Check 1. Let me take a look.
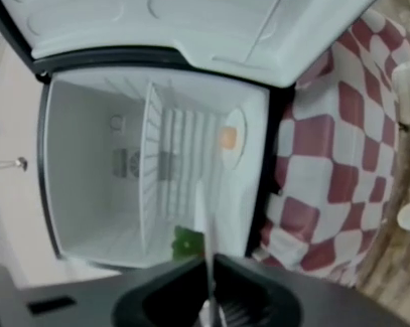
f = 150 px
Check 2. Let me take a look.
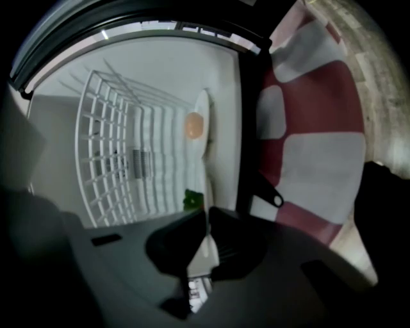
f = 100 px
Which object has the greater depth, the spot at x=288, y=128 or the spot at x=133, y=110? The spot at x=133, y=110 lies farther out.
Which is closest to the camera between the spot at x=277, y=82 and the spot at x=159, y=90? The spot at x=277, y=82.
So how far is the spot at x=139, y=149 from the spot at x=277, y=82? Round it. It's about 0.33 m.
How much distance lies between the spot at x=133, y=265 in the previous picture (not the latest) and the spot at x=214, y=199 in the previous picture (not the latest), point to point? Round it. About 0.30 m apart.
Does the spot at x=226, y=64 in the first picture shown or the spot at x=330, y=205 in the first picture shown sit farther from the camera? The more distant is the spot at x=330, y=205 in the first picture shown.
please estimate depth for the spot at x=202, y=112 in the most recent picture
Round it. About 0.17 m.
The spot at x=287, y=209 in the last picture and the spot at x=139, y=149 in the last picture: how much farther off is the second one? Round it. Depth difference is 0.16 m.
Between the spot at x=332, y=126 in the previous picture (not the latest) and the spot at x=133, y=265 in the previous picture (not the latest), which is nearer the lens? The spot at x=332, y=126 in the previous picture (not the latest) is closest.
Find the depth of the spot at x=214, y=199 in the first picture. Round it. Roughly 0.47 m from the viewpoint.
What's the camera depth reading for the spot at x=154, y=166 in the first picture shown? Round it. Somewhere near 0.38 m.
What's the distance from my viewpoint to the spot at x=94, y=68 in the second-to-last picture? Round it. Somewhere near 0.19 m.
